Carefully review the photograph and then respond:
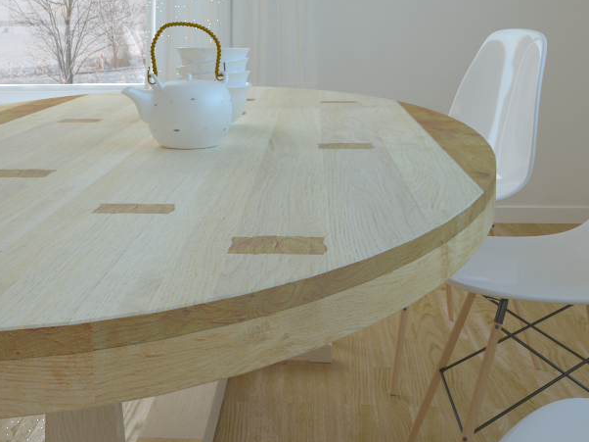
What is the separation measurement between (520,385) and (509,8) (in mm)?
2057

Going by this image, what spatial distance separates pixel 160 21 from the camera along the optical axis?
3.78 meters

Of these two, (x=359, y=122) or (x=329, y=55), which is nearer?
(x=359, y=122)

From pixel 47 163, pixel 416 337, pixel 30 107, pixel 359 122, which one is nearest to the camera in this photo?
pixel 47 163

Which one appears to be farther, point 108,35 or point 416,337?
point 108,35

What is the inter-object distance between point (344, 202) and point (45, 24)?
333cm

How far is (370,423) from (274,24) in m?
2.16

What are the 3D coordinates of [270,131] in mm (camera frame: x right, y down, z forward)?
(-45, -169, 1641)

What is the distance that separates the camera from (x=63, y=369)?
63 cm

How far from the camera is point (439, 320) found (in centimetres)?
279

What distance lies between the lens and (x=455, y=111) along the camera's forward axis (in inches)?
103

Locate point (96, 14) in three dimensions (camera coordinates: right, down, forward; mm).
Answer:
(-935, -971, 3965)

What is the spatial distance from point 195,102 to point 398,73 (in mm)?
2639

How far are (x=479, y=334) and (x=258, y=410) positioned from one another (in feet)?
2.70

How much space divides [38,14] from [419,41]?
70.4 inches

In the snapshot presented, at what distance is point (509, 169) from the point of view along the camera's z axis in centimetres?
238

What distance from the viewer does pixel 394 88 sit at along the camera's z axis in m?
3.92

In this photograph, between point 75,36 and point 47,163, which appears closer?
point 47,163

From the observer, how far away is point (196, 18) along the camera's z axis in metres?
3.76

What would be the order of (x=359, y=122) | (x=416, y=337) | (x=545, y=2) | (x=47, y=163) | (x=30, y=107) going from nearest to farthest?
(x=47, y=163), (x=359, y=122), (x=30, y=107), (x=416, y=337), (x=545, y=2)

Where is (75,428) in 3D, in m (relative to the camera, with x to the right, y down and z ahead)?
(-0.28, 0.26, 1.12)

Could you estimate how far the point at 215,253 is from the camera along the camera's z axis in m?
0.81

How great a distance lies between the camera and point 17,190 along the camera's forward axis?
3.59 ft
